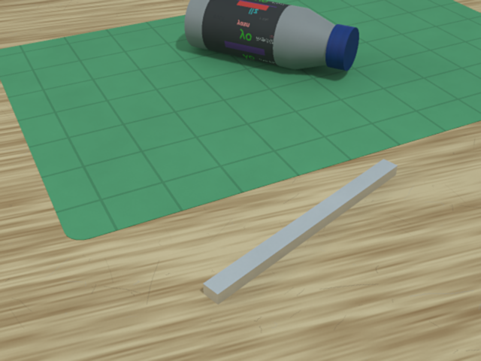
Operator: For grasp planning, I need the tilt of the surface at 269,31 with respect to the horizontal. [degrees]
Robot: 62
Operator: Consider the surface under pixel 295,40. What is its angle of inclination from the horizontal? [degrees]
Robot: 71
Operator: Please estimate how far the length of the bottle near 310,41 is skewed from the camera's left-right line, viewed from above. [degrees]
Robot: 28
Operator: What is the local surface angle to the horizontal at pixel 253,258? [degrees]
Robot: 0
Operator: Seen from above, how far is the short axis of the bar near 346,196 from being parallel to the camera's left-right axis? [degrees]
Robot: 45
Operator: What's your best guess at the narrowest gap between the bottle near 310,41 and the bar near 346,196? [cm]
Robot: 10.0
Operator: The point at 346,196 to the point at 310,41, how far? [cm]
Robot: 14.6
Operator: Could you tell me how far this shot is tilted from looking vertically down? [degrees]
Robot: 54
